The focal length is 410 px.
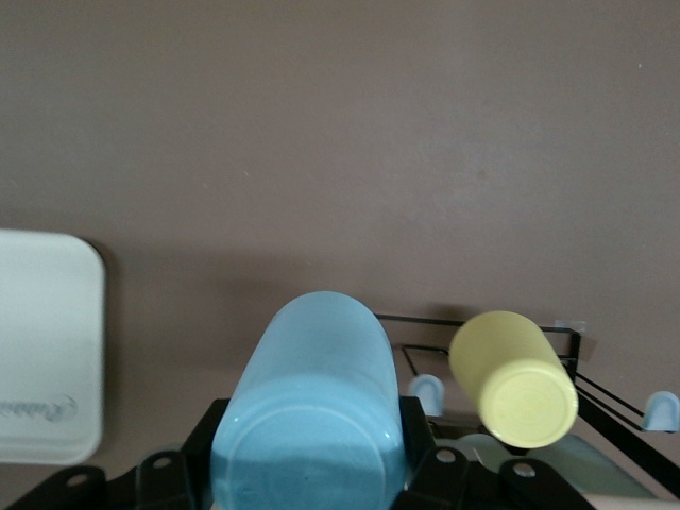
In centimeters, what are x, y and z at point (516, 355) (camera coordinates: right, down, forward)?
(10.6, 5.9, 25.1)

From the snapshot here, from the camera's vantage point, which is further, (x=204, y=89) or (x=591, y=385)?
(x=591, y=385)

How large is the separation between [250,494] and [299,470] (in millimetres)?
16

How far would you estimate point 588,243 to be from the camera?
0.399 metres

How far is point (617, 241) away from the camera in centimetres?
40.0

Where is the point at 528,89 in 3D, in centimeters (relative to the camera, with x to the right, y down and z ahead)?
(17.2, -15.8, 38.0)

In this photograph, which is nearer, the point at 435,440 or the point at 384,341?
the point at 435,440

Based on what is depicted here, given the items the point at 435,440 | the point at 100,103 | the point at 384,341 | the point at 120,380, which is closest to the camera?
the point at 435,440

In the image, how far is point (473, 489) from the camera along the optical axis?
4.08 inches

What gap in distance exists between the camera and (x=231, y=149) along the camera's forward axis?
1.234 feet

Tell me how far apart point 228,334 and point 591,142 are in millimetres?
391

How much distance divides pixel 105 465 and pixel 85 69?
37.7 cm

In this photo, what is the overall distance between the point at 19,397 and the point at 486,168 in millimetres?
496

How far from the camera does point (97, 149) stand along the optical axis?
14.62 inches

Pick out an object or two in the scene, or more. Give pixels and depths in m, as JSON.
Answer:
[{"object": "blue cup", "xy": [313, 426], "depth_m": 0.113}]

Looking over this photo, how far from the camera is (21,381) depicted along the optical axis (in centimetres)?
39.1

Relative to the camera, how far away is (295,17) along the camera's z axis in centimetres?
36.5

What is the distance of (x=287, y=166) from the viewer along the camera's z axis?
0.380 meters
